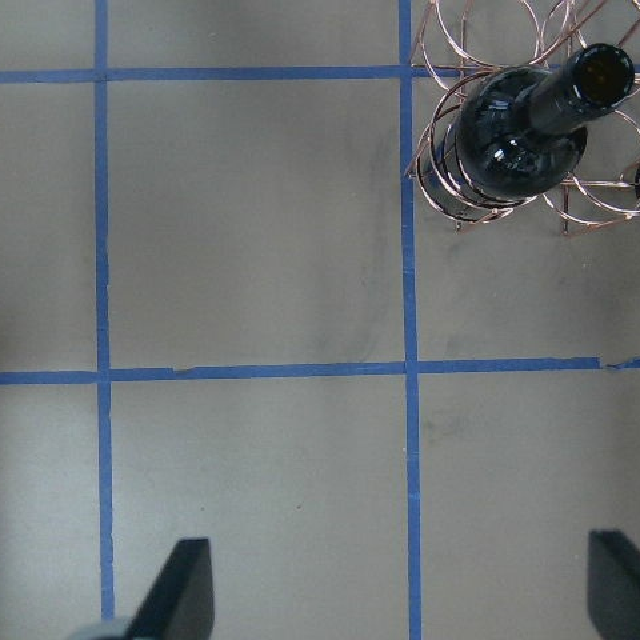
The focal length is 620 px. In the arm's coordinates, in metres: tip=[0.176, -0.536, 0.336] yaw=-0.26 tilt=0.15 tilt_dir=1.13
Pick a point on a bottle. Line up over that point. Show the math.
Bottle: at (514, 140)
Spot straight below the gripper: (355, 416)
Offset right in the picture ≈ 0.078 m
Offset up in the picture ≈ 0.158 m
Picture right, in the arm's axes = (cos(yaw), sin(yaw)) = (cos(-0.26), sin(-0.26)) = (0.966, -0.257)
Picture up, in the arm's axes = (-sin(yaw), cos(yaw)) = (0.257, 0.966)
Move = offset right × picture right + offset up × picture up = 0.078 × (0.966, -0.257) + 0.158 × (0.257, 0.966) = (0.116, 0.133) m
Target = tip + move = (0.176, -0.536) + (0.116, 0.133) = (0.292, -0.403) m
Distance to move = √(0.116² + 0.133²) = 0.176 m
Lined up already (within 0.02 m)? 0.176 ≥ 0.02, so no
